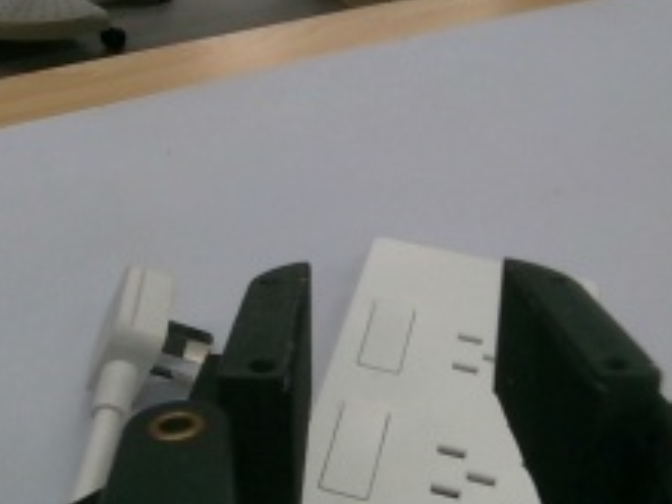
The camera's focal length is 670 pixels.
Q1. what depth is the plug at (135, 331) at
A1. 0.201 m or so.

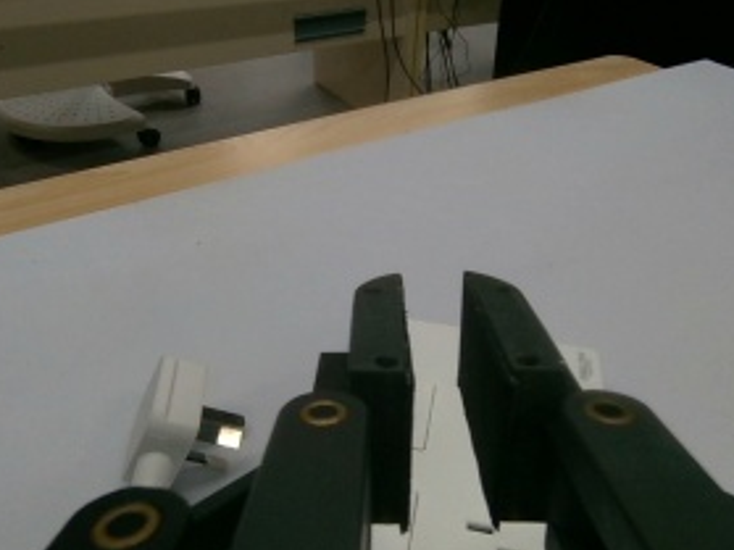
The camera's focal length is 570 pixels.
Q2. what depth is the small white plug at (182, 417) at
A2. 0.183 m or so.

